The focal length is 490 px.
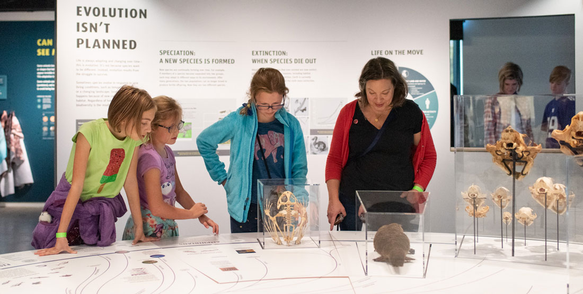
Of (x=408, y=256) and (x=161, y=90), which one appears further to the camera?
(x=161, y=90)

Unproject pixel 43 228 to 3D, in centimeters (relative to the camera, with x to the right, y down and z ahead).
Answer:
(-119, 39, 232)

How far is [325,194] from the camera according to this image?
507 centimetres

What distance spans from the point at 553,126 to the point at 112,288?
1.78 metres

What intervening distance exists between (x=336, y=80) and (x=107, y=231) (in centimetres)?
327

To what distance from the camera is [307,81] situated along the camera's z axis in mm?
5070

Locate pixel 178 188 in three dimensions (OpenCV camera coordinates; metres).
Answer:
(-0.68, 0.25, 2.93)

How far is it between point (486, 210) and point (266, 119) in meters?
1.32

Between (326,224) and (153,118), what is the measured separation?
3023mm

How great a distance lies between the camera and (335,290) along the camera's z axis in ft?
5.30

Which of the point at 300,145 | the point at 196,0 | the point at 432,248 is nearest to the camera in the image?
the point at 432,248

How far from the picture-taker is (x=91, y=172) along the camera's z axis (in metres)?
2.30

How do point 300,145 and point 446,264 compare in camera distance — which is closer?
point 446,264

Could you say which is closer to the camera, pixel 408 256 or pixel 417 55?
pixel 408 256

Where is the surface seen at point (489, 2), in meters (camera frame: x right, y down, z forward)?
(2.01, -1.47, 4.94)

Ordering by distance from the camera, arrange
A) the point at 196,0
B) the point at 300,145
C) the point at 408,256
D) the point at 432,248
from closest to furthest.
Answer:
the point at 408,256 → the point at 432,248 → the point at 300,145 → the point at 196,0

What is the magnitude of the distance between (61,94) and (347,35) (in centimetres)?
298

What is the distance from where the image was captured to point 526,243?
79.9 inches

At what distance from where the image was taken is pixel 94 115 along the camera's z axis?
195 inches

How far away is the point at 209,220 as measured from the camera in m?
2.76

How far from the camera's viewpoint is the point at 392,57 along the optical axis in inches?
198

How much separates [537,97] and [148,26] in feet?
13.1

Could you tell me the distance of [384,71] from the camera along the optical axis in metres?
2.62
